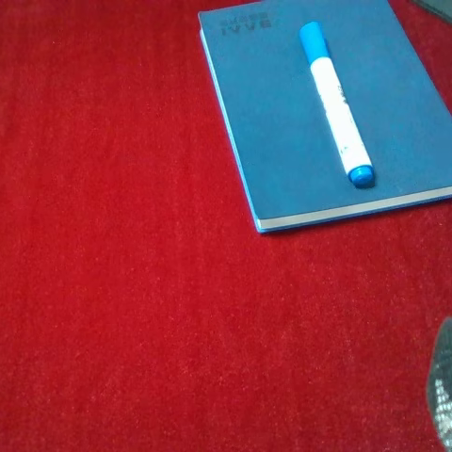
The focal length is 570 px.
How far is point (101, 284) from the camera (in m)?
0.375
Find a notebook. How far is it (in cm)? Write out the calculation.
Location: (277, 122)
Endpoints: (226, 125), (432, 84)
Size in the image = √((432 - 226)² + (125 - 84)²) = 210 px
Real size ≈ 15.3 cm
Depth = focal length · real size / size in the image = 570 · 15.3 / 210 = 41.5 cm
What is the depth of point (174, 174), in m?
0.415
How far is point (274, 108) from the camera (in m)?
0.419
